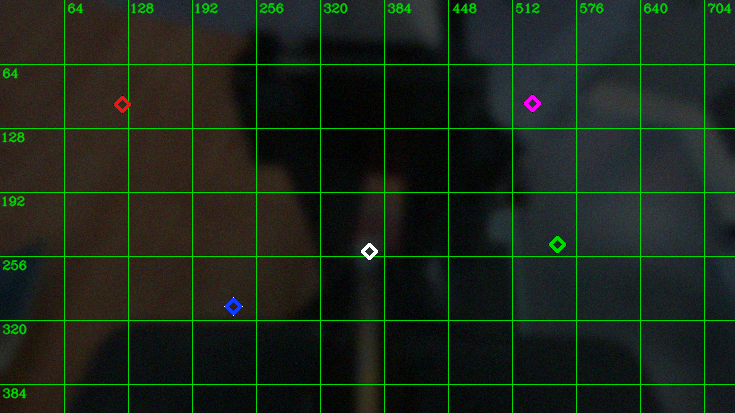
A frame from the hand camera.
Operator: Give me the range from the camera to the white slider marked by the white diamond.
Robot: 0.140 m.
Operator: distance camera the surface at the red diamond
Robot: 0.532 m.
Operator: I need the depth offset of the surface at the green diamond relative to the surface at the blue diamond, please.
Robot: 0.117 m.
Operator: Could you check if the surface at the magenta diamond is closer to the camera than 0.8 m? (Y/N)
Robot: Y.
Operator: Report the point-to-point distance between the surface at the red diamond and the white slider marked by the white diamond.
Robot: 0.558 m.
